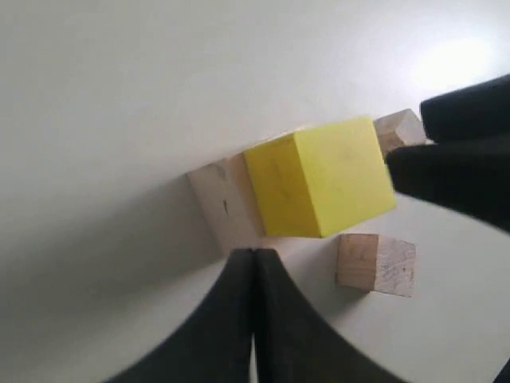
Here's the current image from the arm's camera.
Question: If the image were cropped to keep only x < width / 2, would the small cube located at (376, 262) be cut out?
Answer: yes

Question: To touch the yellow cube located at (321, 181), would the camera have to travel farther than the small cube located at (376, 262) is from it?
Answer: no

